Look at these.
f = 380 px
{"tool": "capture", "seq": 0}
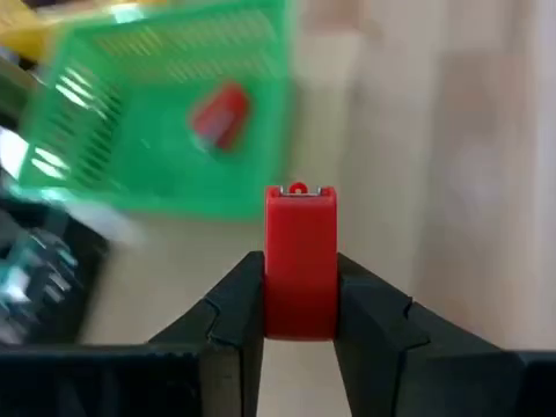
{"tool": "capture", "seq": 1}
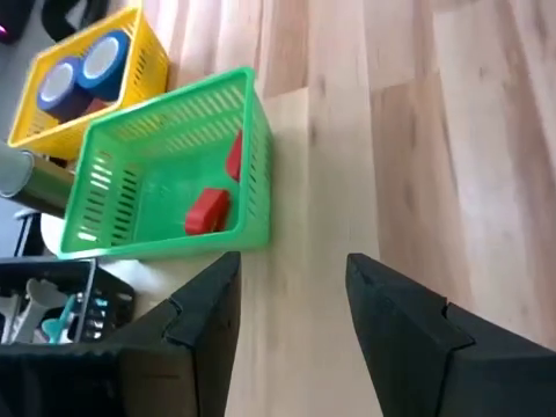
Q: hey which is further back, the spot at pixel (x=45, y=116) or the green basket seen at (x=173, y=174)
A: The spot at pixel (x=45, y=116) is deeper.
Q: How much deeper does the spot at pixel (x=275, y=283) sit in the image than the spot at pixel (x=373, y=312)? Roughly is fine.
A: by 16 centimetres
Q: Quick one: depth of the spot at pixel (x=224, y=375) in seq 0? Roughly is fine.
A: 5 centimetres from the camera.
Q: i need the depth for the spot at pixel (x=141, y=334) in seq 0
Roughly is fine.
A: Approximately 22 centimetres.
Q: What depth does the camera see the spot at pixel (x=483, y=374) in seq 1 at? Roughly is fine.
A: About 5 centimetres.
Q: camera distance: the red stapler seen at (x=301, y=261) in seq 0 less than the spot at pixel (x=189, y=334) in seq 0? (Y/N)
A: N.
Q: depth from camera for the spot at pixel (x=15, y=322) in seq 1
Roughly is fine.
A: 30 centimetres, roughly.
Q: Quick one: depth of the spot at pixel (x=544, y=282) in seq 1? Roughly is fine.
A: Somewhere near 18 centimetres.
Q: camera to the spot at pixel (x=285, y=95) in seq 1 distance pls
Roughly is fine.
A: I'd estimate 30 centimetres.
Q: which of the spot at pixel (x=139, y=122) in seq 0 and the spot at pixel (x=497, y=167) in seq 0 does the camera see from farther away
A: The spot at pixel (x=139, y=122) in seq 0 is farther.
